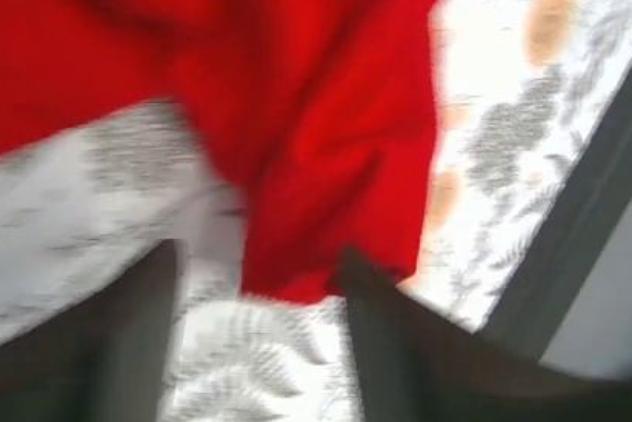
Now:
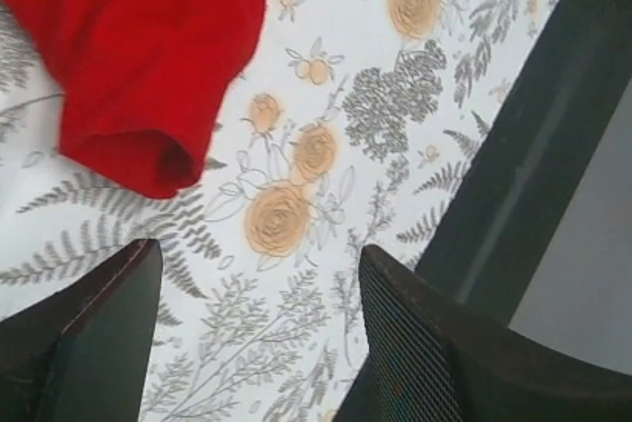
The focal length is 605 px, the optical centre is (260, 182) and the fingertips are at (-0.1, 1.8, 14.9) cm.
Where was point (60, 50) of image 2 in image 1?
[247, 161]
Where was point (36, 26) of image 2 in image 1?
[212, 132]
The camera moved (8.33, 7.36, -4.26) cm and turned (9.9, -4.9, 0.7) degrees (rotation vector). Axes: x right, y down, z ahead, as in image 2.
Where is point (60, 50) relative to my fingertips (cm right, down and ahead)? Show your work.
Match in image 1: (247, 161)
Lens distortion: small
Corrected for the turn = (247, 161) rotated by (-9.9, 4.9, -0.7) degrees = (299, 266)
Disparity in x = 299 − 60 = 239 px
Pixels from centre = 299 − 260 = 39 px
Depth = (focal length × move right − pixels from centre × move ahead) ÷ disparity = (605 × 8.33 − 39 × (-4.26)) ÷ 239 = (5039.65 − (-166.14)) ÷ 239 = 5205.79 ÷ 239 = 21.8 cm
Right of the camera = (x − centre x) × depth ÷ focal length = (60 − 260) × 21.8 ÷ 605 = -7.2 cm
Down from the camera = (y − centre y) × depth ÷ focal length = (50 − 182) × 21.8 ÷ 605 = -4.8 cm
From the fingertips = (right, down, depth) − fingertips = (-7.2, -4.8, 21.8) − (-0.1, 1.8, 14.9) = (-7.1, -6.6, 6.9) cm
Is that point where the fingertips would close? no
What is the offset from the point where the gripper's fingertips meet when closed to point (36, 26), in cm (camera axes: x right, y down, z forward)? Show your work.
Match in image 1: (212, 132)
Lens distortion: small
Corrected for the turn = (212, 132) rotated by (-9.9, 4.9, -0.7) degrees = (264, 237)
Disparity in x = 264 − 36 = 228 px
Pixels from centre = 264 − 260 = 4 px
Depth = (focal length × move right − pixels from centre × move ahead) ÷ disparity = (605 × 8.33 − 4 × (-4.26)) ÷ 228 = (5039.65 − (-17.04)) ÷ 228 = 5056.69 ÷ 228 = 22.2 cm
Right of the camera = (x − centre x) × depth ÷ focal length = (36 − 260) × 22.2 ÷ 605 = -8.2 cm
Down from the camera = (y − centre y) × depth ÷ focal length = (26 − 182) × 22.2 ÷ 605 = -5.7 cm
From the fingertips = (right, down, depth) − fingertips = (-8.2, -5.7, 22.2) − (-0.1, 1.8, 14.9) = (-8.1, -7.5, 7.3) cm
Is that point where the fingertips would close? no
